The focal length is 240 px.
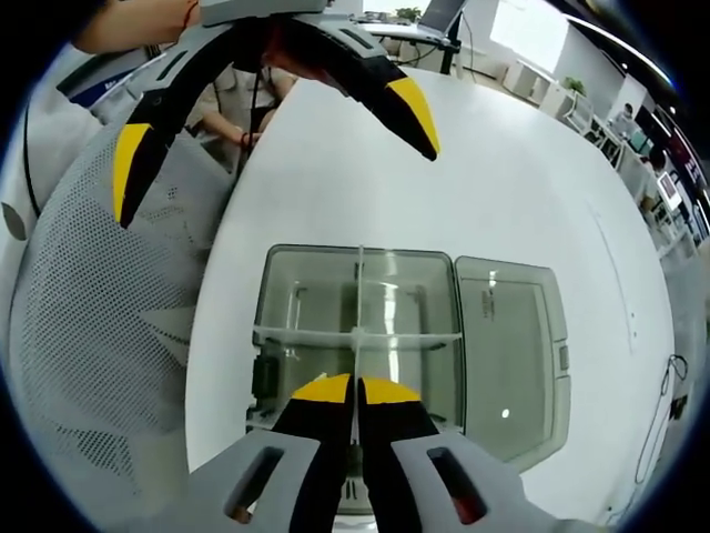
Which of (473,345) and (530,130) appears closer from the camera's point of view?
(473,345)

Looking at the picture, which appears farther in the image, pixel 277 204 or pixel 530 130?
pixel 530 130

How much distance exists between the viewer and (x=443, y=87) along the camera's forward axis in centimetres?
39.0

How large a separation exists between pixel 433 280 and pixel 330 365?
0.092m

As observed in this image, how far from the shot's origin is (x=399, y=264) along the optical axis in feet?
0.492

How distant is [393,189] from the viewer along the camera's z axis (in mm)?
227

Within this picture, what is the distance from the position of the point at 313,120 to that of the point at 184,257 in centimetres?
25.2

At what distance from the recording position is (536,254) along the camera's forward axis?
0.661 feet

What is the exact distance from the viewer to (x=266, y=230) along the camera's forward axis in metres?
0.201

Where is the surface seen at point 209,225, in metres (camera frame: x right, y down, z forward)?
(-0.151, -0.048, 0.205)

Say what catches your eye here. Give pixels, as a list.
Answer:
- clear plastic box (505, 368)
- thin clear plastic divider (357, 289)
- open transparent plastic box (302, 298)

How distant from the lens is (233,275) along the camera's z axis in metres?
0.181

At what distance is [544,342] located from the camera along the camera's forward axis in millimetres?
138

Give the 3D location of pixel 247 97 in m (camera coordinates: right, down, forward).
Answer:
(-0.371, -0.604, 0.580)

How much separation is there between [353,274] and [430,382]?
95 millimetres

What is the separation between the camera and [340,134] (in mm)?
268

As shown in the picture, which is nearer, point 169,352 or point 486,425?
point 486,425

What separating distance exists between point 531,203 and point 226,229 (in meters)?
0.361
